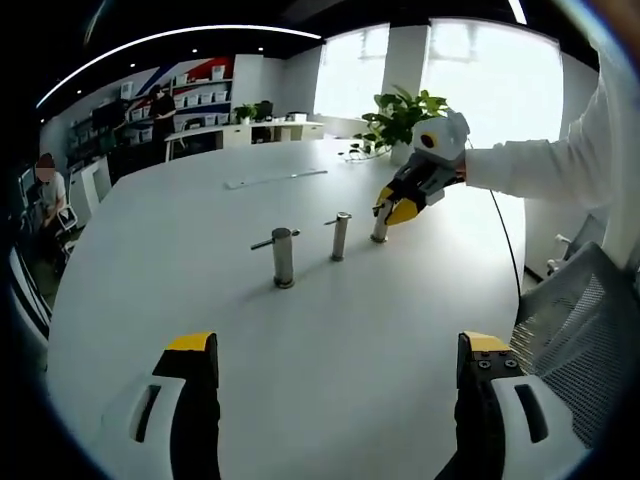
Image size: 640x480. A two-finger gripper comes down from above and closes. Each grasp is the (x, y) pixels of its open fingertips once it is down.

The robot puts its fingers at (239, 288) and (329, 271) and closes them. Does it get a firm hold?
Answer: No

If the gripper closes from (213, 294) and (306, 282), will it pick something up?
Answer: No

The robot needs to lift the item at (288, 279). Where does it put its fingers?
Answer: [[259, 254], [301, 265]]

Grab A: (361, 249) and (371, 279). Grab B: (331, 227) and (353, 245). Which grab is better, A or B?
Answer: B

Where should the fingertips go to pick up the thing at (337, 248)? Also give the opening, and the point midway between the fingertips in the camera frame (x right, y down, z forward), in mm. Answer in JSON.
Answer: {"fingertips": [[324, 225], [352, 248]], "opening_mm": 58, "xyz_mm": [5, -10, 261]}

